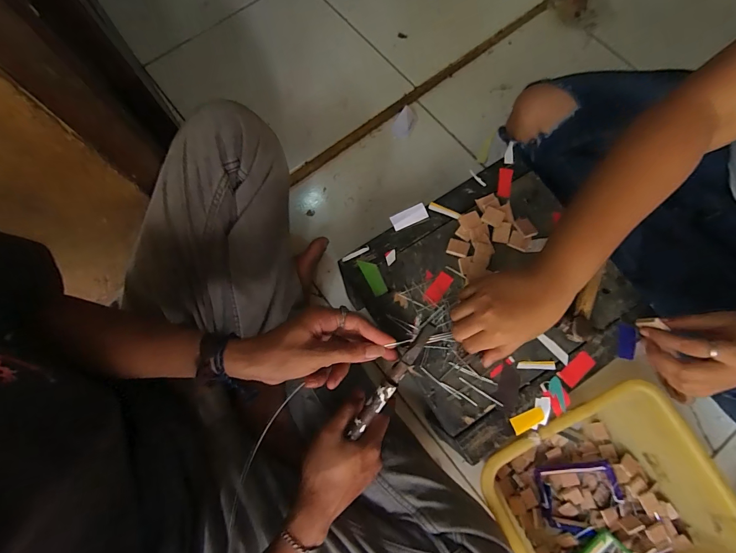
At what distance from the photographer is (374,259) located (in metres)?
0.445

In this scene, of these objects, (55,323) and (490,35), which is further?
(490,35)

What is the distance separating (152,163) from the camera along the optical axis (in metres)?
0.467

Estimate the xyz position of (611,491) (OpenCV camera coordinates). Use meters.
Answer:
(0.351, 0.310, 0.524)

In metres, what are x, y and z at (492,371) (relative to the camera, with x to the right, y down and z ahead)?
(0.138, 0.106, 0.406)

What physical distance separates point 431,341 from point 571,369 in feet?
0.516

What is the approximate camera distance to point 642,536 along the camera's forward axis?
50.1 centimetres

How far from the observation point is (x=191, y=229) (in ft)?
1.489

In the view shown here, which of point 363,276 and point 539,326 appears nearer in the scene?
point 539,326

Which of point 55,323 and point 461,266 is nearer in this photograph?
point 55,323

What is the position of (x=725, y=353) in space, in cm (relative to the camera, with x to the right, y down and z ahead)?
(33.6, 7.3, 34.2)

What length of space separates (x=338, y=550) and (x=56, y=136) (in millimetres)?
525

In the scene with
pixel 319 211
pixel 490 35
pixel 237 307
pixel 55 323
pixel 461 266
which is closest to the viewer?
pixel 55 323

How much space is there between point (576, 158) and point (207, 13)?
0.805m

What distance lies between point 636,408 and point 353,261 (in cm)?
42.9

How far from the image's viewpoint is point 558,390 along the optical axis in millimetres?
402

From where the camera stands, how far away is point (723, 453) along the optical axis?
558 mm

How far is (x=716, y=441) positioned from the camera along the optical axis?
0.566m

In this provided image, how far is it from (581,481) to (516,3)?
900mm

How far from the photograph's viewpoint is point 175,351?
1.242 feet

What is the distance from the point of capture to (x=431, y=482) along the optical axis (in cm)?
44.8

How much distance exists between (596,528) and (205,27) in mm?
1146

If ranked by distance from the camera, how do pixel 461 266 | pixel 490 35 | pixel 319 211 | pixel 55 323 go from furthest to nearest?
pixel 490 35, pixel 319 211, pixel 461 266, pixel 55 323
